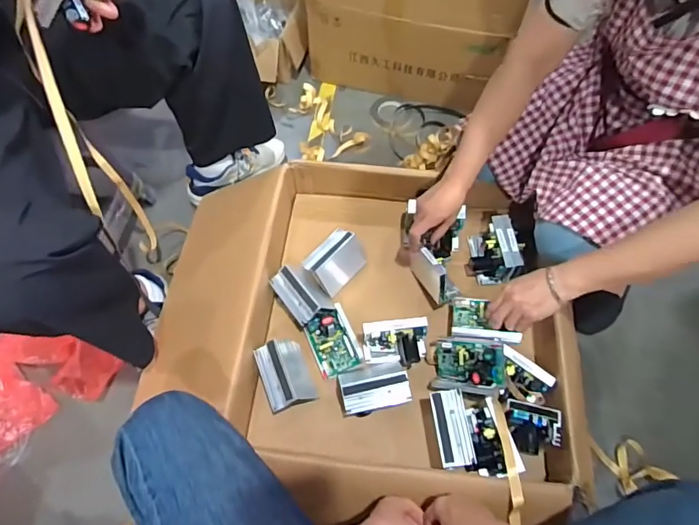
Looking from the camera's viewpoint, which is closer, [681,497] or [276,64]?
[681,497]

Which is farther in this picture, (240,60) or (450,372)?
(240,60)

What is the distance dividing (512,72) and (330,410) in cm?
63.4

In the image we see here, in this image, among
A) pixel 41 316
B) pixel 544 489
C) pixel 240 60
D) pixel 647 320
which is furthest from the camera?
pixel 647 320

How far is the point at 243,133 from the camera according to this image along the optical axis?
3.555 feet

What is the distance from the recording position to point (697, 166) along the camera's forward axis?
27.15 inches

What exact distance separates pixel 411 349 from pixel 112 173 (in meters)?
0.678

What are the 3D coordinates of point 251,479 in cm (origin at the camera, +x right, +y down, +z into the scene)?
(-12.7, 28.2, 59.4)

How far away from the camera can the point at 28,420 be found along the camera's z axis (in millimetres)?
951

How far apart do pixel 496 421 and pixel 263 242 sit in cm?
50.4

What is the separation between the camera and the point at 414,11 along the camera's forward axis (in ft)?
3.677

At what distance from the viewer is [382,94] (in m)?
1.350

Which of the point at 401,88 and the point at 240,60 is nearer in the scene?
the point at 240,60

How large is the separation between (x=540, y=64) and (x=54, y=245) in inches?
29.46

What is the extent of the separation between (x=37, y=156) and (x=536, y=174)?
830mm

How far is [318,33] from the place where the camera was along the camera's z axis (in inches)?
49.73

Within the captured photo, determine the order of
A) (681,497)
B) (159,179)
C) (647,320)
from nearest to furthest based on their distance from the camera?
(681,497) → (647,320) → (159,179)

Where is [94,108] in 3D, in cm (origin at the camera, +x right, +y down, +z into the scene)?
(-49.0, -29.4, 86.7)

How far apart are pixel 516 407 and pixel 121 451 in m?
0.565

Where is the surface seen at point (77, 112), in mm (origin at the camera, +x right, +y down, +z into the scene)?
(-511, -280, 847)

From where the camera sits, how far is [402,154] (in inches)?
49.74

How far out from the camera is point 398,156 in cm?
126.5

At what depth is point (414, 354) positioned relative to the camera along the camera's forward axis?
80.7 centimetres
